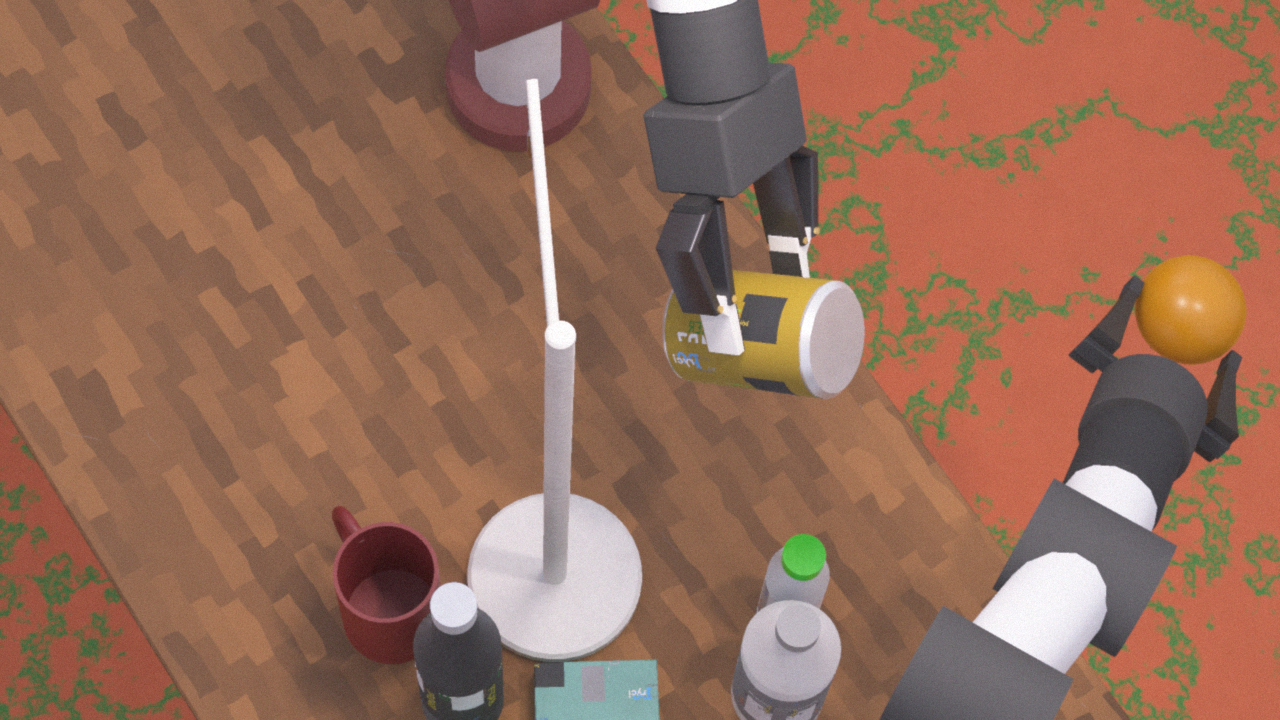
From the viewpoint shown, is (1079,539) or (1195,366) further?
(1195,366)

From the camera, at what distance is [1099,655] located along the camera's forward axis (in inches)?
105.60

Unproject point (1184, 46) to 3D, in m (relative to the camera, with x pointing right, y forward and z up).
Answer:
(0.610, 2.959, 0.351)

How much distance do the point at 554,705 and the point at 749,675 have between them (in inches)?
6.11

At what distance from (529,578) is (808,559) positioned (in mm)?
233

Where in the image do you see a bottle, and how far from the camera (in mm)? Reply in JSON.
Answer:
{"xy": [785, 663], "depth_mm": 1794}

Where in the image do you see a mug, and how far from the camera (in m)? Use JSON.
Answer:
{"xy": [383, 585], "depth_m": 1.948}

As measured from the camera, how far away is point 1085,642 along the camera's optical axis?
5.429 feet

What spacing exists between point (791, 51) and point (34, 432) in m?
1.204

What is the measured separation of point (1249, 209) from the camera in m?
2.883

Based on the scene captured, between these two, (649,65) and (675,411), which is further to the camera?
(649,65)

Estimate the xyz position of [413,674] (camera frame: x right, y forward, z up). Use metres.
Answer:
(-0.165, 1.927, -0.230)

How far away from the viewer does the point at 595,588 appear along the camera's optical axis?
194.3 centimetres

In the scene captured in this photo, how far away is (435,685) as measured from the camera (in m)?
1.790

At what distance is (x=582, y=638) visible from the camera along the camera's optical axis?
192.8cm

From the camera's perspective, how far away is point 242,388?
200.8cm

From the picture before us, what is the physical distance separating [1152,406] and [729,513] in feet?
1.148

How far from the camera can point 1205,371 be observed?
9.210ft

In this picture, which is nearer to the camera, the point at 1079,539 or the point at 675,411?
the point at 1079,539
